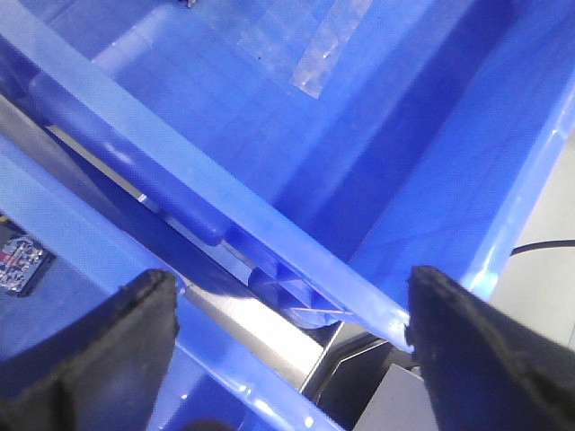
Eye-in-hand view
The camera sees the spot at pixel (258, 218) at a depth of 19cm.
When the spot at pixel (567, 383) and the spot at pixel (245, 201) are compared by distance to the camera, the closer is the spot at pixel (567, 383).
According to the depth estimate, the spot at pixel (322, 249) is 19cm from the camera.
